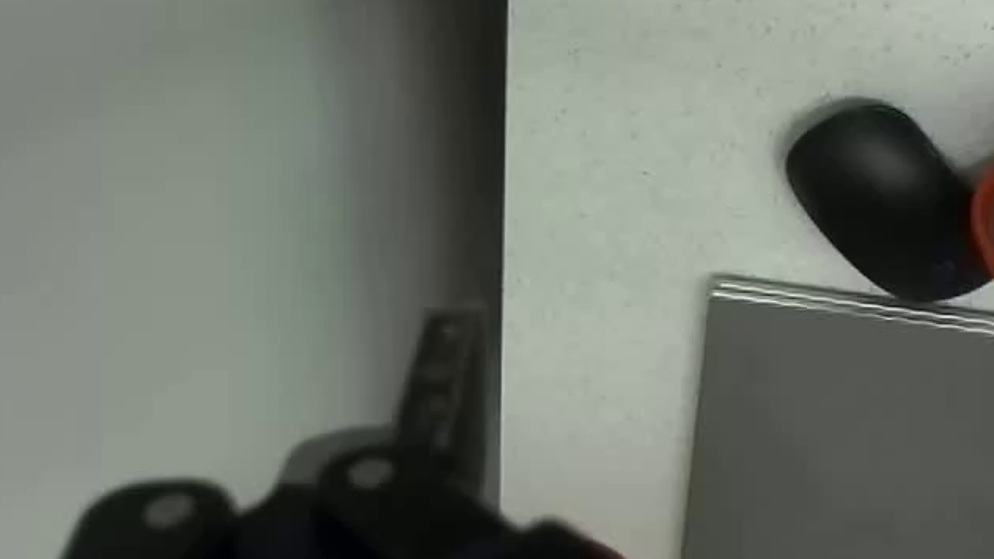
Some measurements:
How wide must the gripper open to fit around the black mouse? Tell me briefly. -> roughly 6.1 cm
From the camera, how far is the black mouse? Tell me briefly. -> 48.8 cm.
